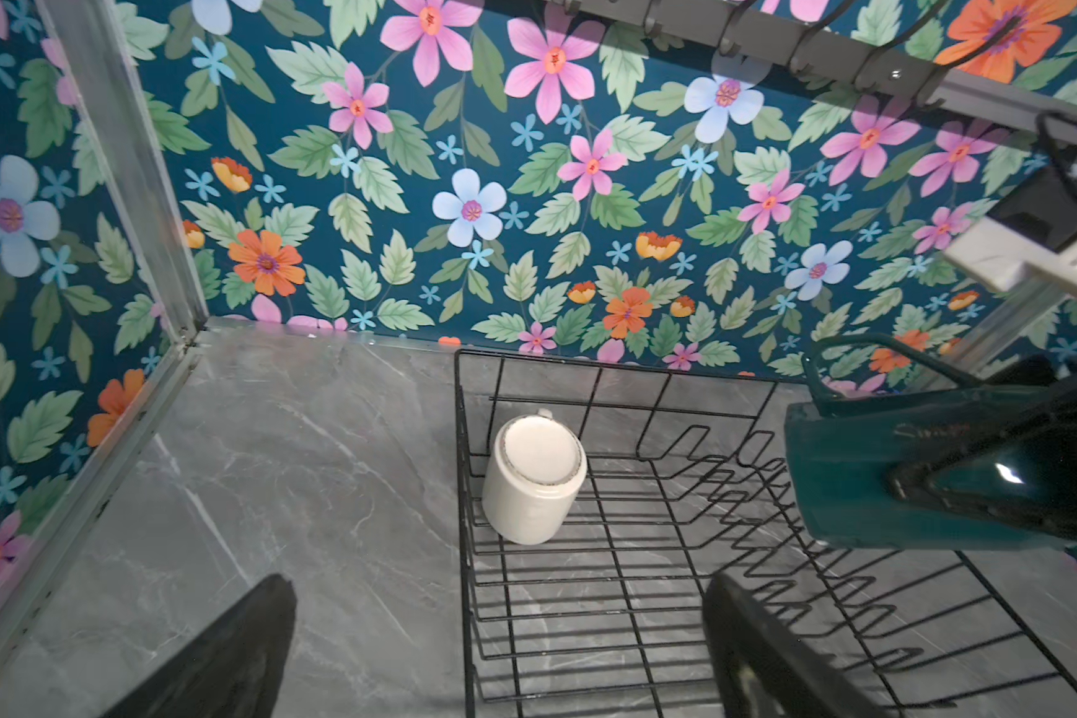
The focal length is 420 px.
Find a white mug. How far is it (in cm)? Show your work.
Pixel: (538, 456)
Endpoints: (502, 535), (557, 421)
Apparent size = sqrt((557 - 502)^2 + (535 - 421)^2) = 127 px
Physical size ≈ 10.9 cm
Distance from the camera = focal length * physical size / apparent size = 420 * 10.9 / 127 = 36.0 cm
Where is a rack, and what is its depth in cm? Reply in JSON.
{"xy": [583, 608], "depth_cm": 37.5}
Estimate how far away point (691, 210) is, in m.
0.527
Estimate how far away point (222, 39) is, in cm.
39.1
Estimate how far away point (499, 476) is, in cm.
35.0
